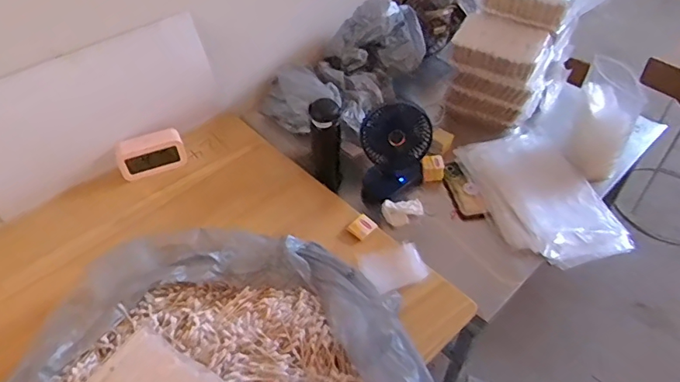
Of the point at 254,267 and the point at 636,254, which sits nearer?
the point at 254,267

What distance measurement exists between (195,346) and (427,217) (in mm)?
539

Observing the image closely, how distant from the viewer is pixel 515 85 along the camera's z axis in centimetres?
112.2

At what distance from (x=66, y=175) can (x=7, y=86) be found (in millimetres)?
199

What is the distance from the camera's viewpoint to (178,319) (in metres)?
0.719

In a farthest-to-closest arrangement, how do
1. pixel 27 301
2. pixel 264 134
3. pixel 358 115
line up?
pixel 264 134 → pixel 358 115 → pixel 27 301

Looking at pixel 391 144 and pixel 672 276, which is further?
pixel 672 276

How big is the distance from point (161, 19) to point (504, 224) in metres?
0.826

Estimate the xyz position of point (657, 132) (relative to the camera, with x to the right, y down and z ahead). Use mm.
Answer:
(773, -143, 1170)

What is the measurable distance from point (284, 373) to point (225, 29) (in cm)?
75.9

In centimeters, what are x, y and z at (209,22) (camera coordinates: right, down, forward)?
(-28.2, -36.5, 104.2)

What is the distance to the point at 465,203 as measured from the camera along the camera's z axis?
104.1 centimetres

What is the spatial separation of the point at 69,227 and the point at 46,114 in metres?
0.230

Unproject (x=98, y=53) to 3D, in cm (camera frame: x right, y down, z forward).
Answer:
(-49.3, -28.0, 98.2)

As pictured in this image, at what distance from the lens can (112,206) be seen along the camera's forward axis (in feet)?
3.266

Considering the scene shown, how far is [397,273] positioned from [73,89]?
2.443ft

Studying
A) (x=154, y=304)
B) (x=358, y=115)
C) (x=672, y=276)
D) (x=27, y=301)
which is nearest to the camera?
(x=154, y=304)

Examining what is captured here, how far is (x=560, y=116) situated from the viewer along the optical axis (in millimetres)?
1326

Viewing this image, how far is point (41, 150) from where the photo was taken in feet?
3.151

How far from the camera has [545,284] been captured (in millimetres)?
1328

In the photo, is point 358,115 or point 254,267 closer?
point 254,267

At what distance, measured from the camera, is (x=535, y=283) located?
1326mm

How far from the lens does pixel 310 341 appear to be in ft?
2.241
